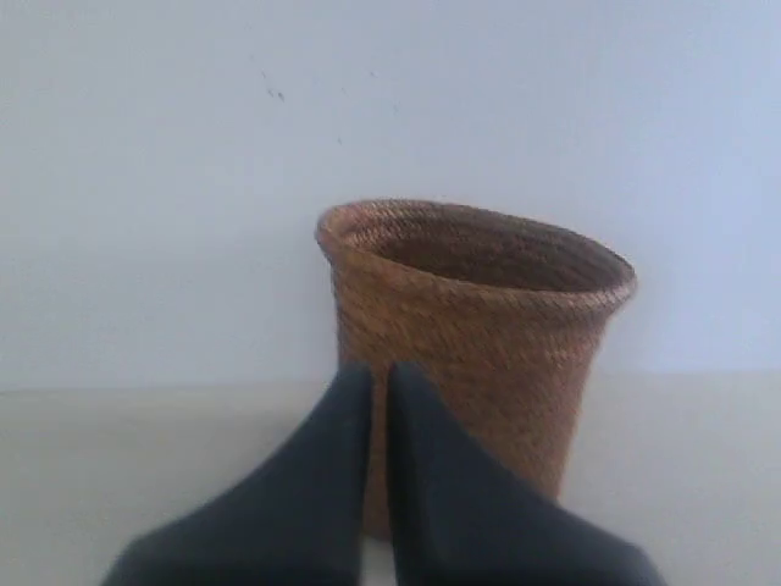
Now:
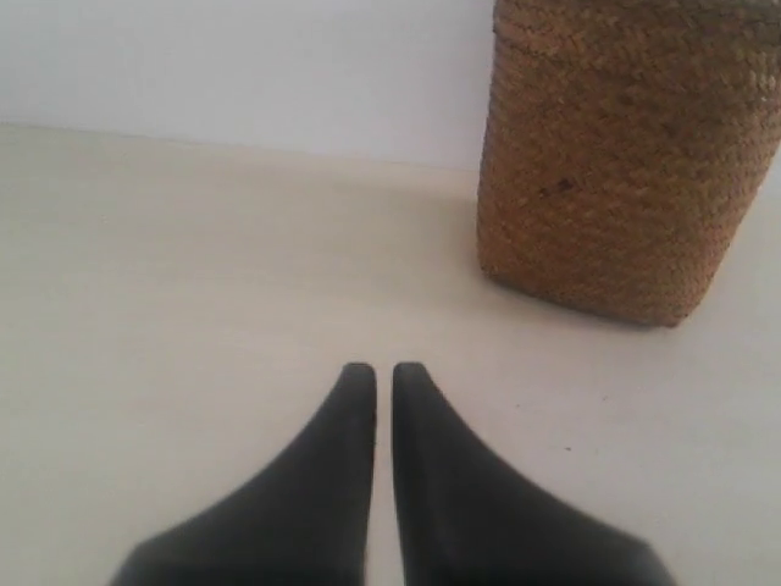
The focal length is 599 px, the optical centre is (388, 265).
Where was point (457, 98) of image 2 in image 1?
[314, 320]
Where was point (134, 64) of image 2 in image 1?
out of view
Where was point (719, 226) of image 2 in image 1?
[549, 462]
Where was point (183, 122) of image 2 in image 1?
[30, 370]
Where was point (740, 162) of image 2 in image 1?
[552, 414]
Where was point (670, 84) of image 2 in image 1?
[482, 363]
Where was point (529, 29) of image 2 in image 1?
[360, 309]
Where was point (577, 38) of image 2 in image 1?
[401, 324]
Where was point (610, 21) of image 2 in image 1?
[425, 314]
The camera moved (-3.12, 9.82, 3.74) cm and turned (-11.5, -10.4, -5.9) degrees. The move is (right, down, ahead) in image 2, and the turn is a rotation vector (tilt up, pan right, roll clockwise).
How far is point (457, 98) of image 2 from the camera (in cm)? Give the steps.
Same point in image 1: (314, 320)
Lens distortion: small
Without the rotation = (314, 320) rotated by (11.5, 10.4, 5.9) degrees = (424, 197)
Disparity in y = 197 - 98 = 99 px
Pixels from centre = 197 - 265 = -68 px
Depth = (focal length · move down - pixels from centre · move ahead) / disparity = (599 · 9.82 - (-68) · 3.74) / 99 = (5882.18 - (-254.32)) / 99 = 6136.5 / 99 = 62.0 cm
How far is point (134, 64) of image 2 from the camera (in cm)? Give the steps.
Same point in image 1: out of view, so can't triangulate
Depth by eye ≈ 62.1 cm
